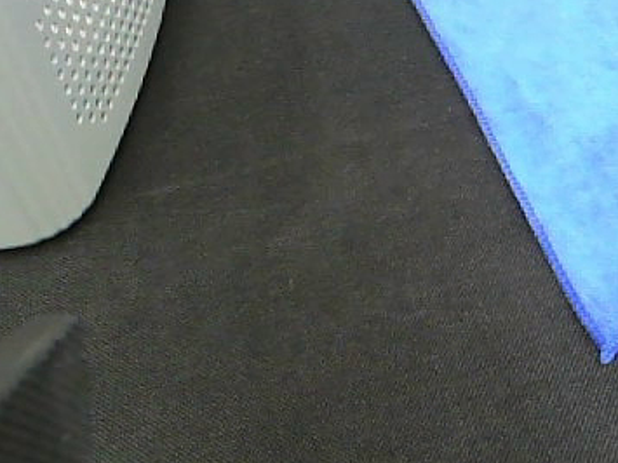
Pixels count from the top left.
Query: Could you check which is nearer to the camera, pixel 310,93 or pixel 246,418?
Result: pixel 246,418
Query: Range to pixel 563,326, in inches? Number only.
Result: 16.1
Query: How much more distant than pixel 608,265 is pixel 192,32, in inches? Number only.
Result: 5.5
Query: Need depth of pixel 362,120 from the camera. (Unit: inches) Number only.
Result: 19.6
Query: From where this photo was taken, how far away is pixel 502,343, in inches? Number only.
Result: 16.0
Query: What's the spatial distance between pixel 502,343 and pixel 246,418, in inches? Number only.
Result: 4.8
